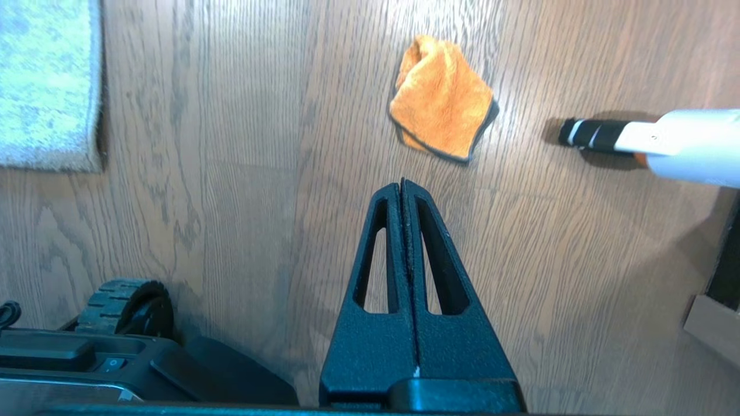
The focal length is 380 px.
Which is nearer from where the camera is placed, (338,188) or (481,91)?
(481,91)

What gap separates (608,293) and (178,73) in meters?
0.684

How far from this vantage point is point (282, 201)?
1.753 ft

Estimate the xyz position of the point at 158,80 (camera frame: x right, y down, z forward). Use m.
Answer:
(-0.283, -0.170, 0.501)

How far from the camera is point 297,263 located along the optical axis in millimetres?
553

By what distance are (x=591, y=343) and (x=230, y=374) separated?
0.533 m

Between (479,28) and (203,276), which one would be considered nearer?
(479,28)

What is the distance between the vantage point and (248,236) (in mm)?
546

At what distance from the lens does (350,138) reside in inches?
20.21

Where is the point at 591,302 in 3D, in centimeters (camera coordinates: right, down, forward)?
(33.0, 14.2, 56.2)

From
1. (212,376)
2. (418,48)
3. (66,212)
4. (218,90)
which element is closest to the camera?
(212,376)

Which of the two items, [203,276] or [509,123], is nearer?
[509,123]

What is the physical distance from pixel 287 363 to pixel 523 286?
0.379m

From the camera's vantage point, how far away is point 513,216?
1.749 feet

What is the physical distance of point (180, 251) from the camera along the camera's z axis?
554 millimetres

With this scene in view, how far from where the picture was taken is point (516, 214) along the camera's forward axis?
0.532 m

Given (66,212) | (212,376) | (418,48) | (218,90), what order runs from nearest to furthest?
(212,376) → (418,48) → (218,90) → (66,212)

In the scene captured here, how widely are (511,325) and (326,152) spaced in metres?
0.377

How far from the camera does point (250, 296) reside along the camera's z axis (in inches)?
22.29

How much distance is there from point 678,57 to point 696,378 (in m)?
0.486

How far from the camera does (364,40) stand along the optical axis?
486 millimetres

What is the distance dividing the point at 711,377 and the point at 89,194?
979 mm

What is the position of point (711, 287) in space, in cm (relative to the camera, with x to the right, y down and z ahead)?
(49.9, 11.7, 54.9)
